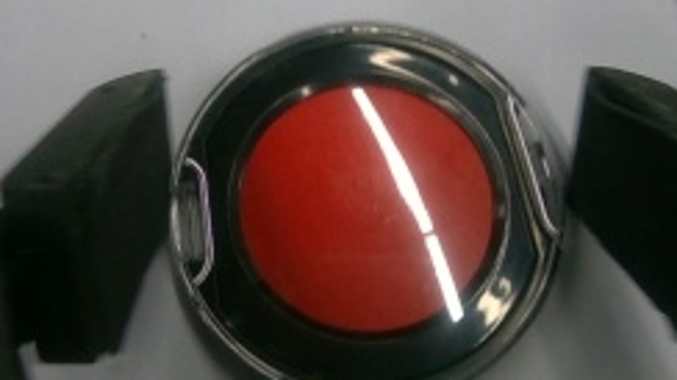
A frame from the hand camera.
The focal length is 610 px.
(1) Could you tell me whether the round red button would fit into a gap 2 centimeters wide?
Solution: no
